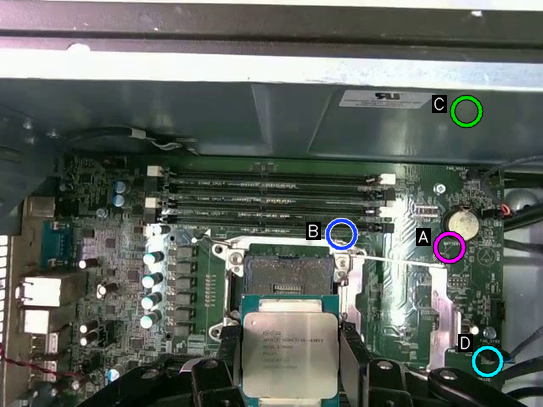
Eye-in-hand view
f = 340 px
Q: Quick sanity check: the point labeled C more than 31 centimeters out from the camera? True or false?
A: false
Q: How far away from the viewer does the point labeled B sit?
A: 22.5 centimeters from the camera.
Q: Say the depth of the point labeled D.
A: 22.1 centimeters.
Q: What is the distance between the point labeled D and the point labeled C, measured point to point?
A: Just about 18.1 centimeters.
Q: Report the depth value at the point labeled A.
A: Roughly 22.4 centimeters from the viewpoint.
